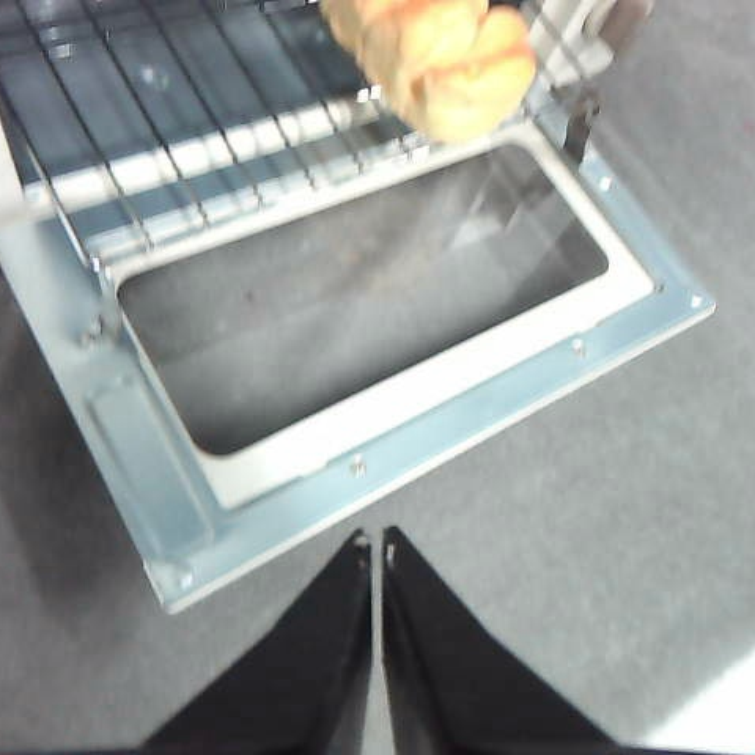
Image up/down needed from the gripper's centerline for the bread at (452, 62)	Up.
the bread at (452, 62) horizontal offset from tool tip	2.9 cm right.
fingers to the bread at (452, 62) forward along the gripper's pointing direction	18.9 cm.
